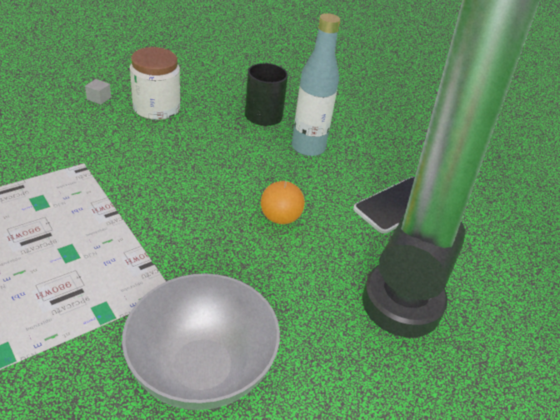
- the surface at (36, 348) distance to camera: 64.9 cm
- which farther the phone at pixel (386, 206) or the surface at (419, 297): the phone at pixel (386, 206)
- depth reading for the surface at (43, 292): 70.7 cm
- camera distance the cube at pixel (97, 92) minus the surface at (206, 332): 32.1 cm
